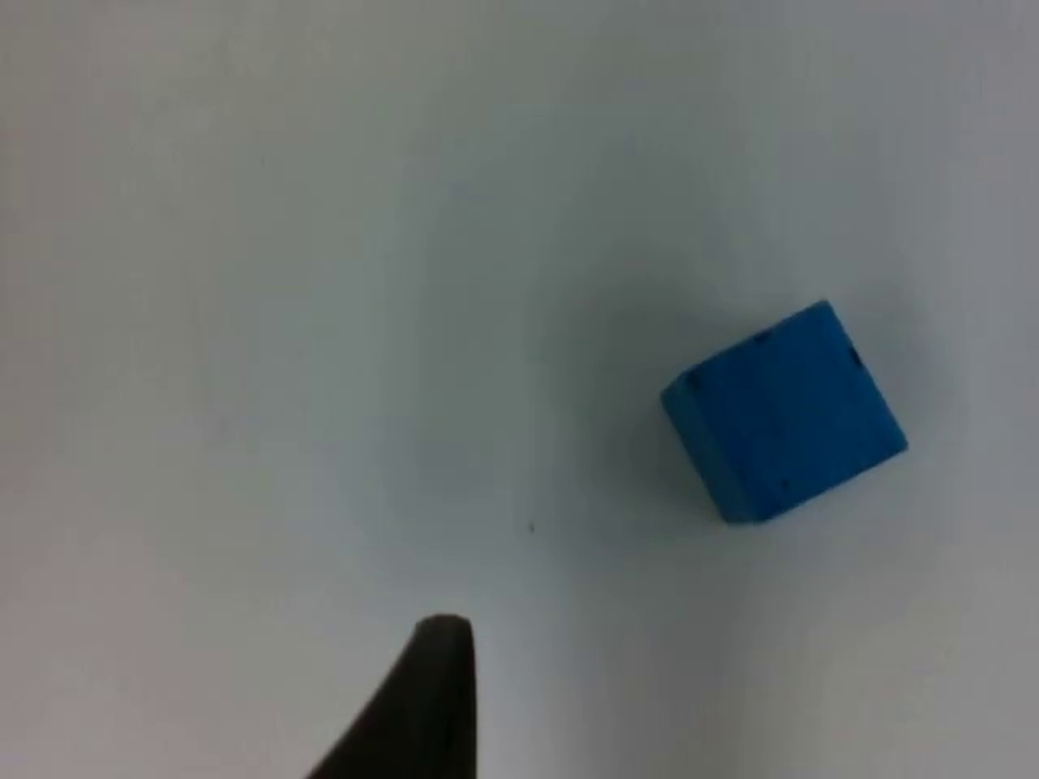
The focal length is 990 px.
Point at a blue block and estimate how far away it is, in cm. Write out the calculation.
Position in the image: (783, 409)
Opposite edges: (691, 463), (869, 371)
Apparent span = √((869 − 691)² + (463 − 371)²) = 200 px
True span ≈ 6.4 cm
Distance from the camera = focal length × true span ÷ apparent span = 990 × 6.4 ÷ 200 = 31.7 cm
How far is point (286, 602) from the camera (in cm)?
33.5
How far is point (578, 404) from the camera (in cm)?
34.1
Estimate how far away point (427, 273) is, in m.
0.348
